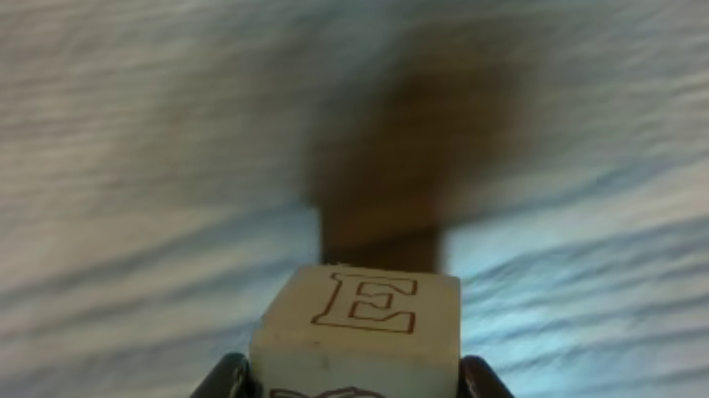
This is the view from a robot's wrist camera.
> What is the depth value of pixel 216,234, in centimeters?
12.8
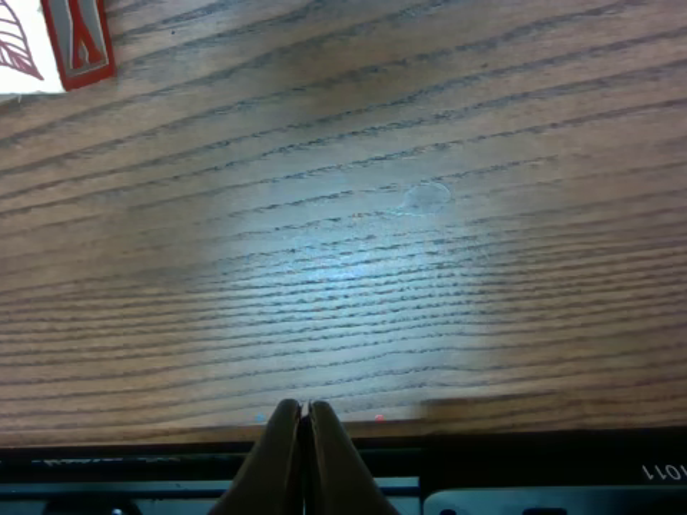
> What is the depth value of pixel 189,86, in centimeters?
13.4
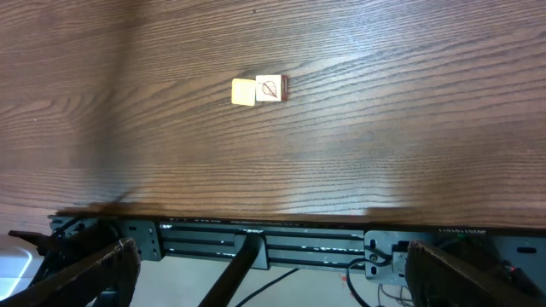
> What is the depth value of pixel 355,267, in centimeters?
34.5
